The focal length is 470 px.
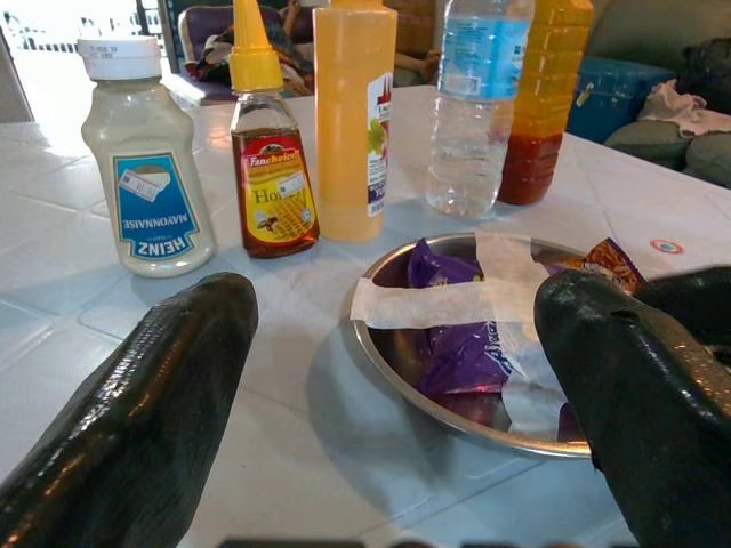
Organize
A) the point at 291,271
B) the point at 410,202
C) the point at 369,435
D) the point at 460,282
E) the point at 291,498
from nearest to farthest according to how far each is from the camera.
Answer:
the point at 291,498
the point at 369,435
the point at 460,282
the point at 291,271
the point at 410,202

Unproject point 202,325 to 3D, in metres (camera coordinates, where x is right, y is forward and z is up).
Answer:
(-0.027, 0.073, -0.009)

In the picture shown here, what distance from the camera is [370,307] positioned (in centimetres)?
23.3

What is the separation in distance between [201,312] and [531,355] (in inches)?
6.46

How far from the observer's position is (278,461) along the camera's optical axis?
192 mm

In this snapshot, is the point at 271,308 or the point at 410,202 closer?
the point at 271,308

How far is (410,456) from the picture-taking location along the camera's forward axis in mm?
196

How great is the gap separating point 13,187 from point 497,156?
46.2 cm

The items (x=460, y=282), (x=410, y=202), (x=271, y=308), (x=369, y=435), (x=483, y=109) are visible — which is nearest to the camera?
(x=369, y=435)

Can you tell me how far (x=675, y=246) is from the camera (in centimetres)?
37.3

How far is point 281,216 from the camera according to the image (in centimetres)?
31.4

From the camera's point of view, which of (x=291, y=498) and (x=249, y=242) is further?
(x=249, y=242)

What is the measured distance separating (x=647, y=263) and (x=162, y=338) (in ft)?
1.21

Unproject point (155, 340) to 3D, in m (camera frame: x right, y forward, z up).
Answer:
(-0.031, 0.067, -0.010)

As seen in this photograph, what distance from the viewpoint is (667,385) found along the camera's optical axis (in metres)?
0.06

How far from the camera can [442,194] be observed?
39.9 centimetres

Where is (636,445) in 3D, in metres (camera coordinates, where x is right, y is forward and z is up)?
(0.040, 0.068, -0.026)

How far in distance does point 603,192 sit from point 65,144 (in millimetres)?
638

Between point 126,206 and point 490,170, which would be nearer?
point 126,206

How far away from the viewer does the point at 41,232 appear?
0.36 meters

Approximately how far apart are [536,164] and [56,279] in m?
0.39

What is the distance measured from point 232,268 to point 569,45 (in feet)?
1.03

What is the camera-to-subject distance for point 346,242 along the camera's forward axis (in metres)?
0.35
